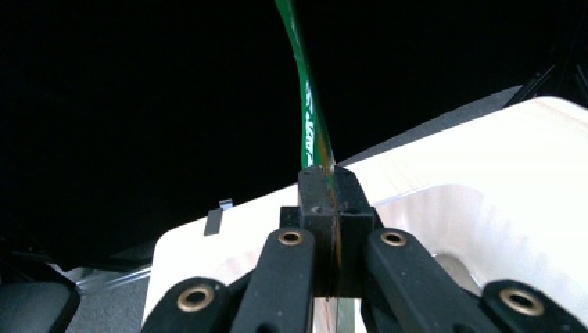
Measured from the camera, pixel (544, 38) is 1051 mm away.
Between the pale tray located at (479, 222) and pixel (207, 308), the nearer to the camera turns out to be pixel (207, 308).
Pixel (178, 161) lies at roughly 936 mm from the camera.
